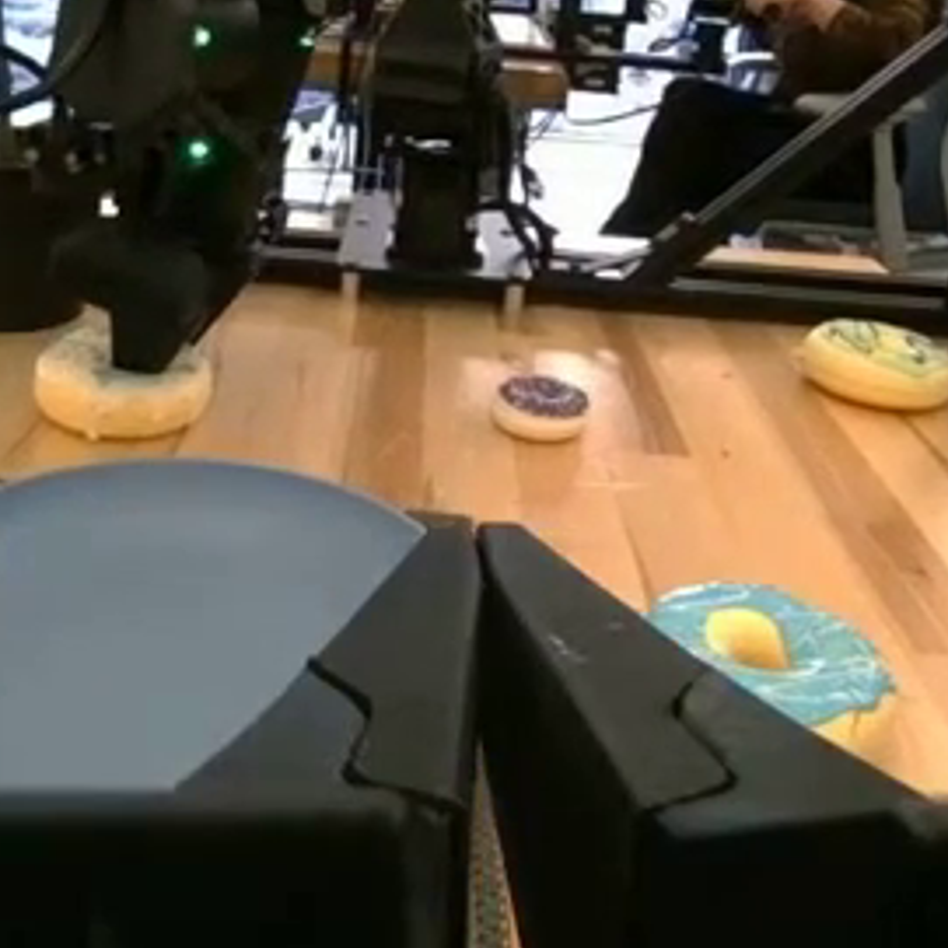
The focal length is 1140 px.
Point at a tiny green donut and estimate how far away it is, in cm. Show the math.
Location: (834, 690)
Edges: (687, 591), (888, 711)
Size in the image = sqrt((888 - 687)^2 + (711 - 591)^2) = 234 px
True size ≈ 7.2 cm
Depth = focal length * true size / size in the image = 1140 * 7.2 / 234 = 35.1 cm
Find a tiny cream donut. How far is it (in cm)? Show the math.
Location: (110, 404)
Edges: (40, 364), (205, 411)
Size in the image = sqrt((205 - 40)^2 + (411 - 364)^2) = 172 px
True size ≈ 8.3 cm
Depth = focal length * true size / size in the image = 1140 * 8.3 / 172 = 55.0 cm
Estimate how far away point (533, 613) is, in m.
0.08
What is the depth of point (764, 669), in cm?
36.4
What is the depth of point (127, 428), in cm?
52.7
